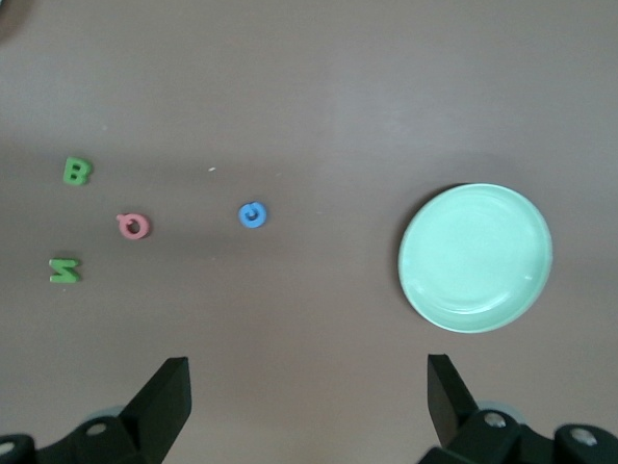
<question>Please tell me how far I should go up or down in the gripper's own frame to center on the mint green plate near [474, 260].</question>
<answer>4.3 cm down</answer>
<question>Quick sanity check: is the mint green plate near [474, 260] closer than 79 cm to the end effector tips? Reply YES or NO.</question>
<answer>YES</answer>
